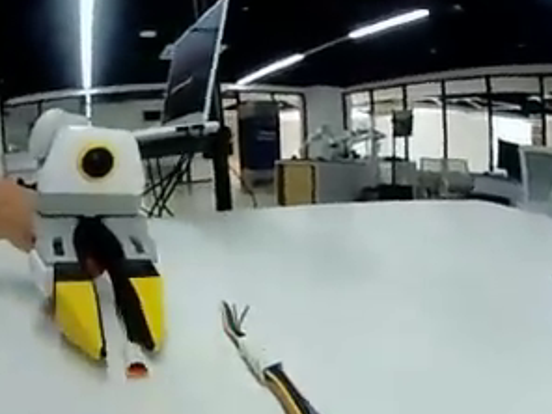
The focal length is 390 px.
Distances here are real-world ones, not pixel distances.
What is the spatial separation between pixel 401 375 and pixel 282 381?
2.45 inches

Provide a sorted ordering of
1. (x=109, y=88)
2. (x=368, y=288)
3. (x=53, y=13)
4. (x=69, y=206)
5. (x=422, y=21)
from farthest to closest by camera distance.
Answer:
(x=109, y=88)
(x=422, y=21)
(x=53, y=13)
(x=368, y=288)
(x=69, y=206)

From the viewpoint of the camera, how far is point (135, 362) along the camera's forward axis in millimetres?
176

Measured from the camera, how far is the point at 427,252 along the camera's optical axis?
0.43m

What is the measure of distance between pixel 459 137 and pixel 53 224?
6.14 meters

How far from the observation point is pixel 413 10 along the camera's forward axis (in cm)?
390.3

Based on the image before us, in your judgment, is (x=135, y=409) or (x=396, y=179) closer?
(x=135, y=409)

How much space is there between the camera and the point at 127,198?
0.27 m

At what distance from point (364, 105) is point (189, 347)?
6.46 m

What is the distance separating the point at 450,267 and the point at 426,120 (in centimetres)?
608.1

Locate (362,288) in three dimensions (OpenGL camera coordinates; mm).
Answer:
(71, -61, -307)

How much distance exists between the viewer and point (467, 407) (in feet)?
0.48

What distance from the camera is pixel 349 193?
17.493 ft

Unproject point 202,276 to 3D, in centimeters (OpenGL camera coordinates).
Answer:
(-6.2, -6.0, -32.8)

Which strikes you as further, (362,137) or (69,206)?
(362,137)

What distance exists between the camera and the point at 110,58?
463.0 cm

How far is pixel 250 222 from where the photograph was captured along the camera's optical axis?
596 mm

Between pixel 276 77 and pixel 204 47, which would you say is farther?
pixel 276 77

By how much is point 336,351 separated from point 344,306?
0.07 metres

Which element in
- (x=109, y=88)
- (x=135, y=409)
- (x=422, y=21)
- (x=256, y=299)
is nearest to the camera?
(x=135, y=409)

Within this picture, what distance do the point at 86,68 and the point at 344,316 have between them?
5.40 m

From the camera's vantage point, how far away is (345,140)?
18.556ft

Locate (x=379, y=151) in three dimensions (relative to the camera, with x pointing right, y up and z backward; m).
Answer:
(1.561, 0.847, -5.738)
